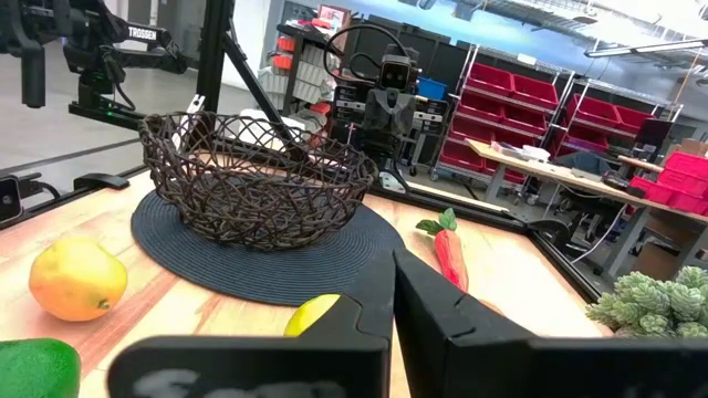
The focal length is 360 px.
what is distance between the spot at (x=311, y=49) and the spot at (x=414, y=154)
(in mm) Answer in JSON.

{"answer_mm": 2343}

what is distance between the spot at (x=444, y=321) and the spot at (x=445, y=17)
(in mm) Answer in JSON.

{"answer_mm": 5268}

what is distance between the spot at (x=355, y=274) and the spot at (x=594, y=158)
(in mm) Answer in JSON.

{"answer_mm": 3360}

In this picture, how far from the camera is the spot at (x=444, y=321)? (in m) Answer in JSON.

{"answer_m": 0.063}

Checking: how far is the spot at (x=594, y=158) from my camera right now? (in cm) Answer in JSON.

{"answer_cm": 305.6}

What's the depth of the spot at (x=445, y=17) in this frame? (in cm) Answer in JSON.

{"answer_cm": 460.6}

